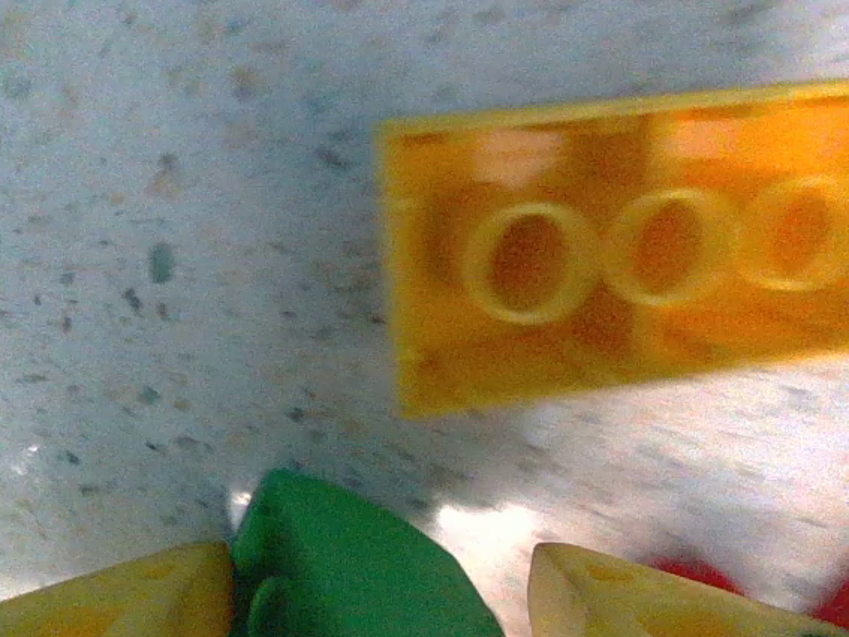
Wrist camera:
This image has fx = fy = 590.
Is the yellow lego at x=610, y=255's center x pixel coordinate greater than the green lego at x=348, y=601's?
yes
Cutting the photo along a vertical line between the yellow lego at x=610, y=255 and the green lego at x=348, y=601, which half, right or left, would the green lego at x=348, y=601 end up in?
left
